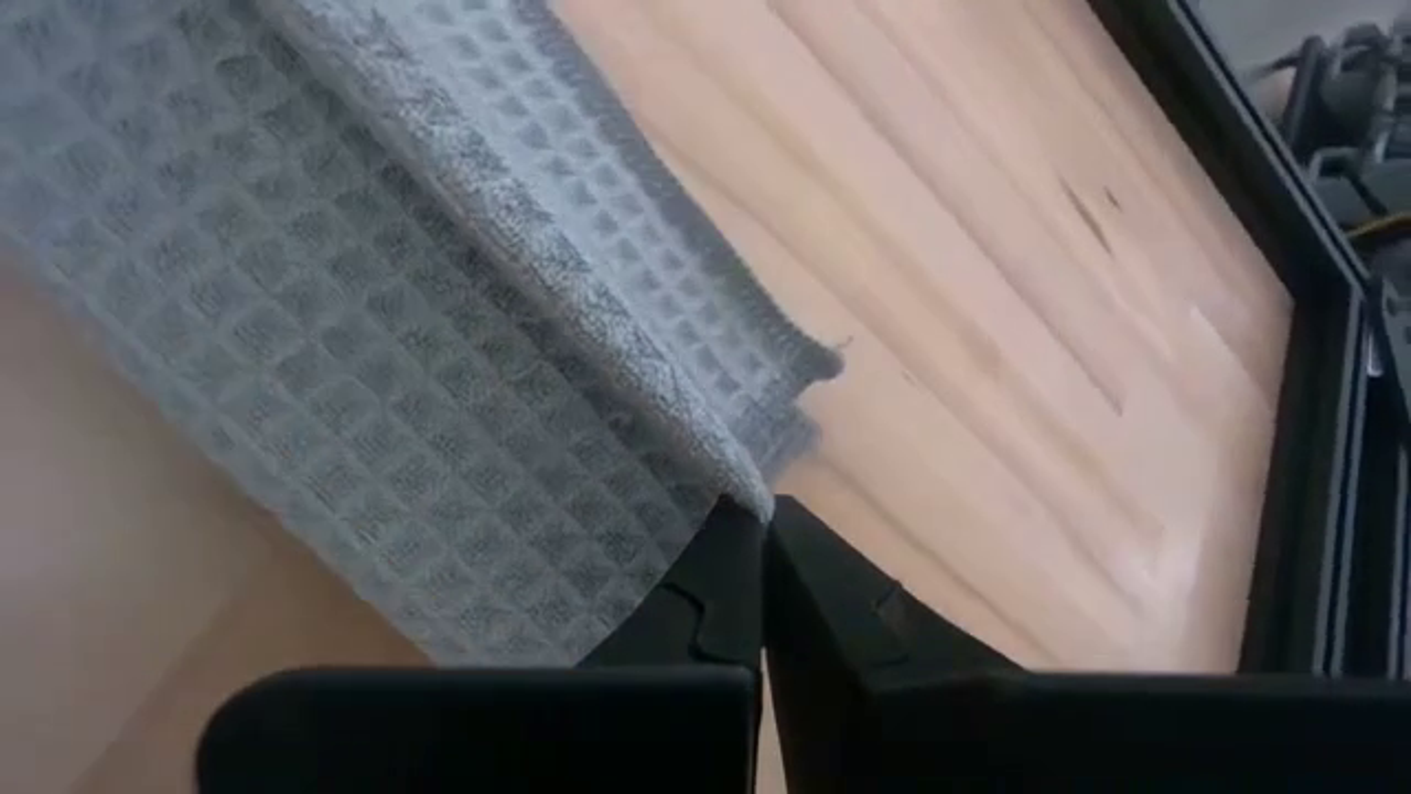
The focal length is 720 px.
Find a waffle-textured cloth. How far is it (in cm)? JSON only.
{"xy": [428, 349], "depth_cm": 11.3}
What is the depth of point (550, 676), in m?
0.04
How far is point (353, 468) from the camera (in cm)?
10.8
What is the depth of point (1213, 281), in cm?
26.8
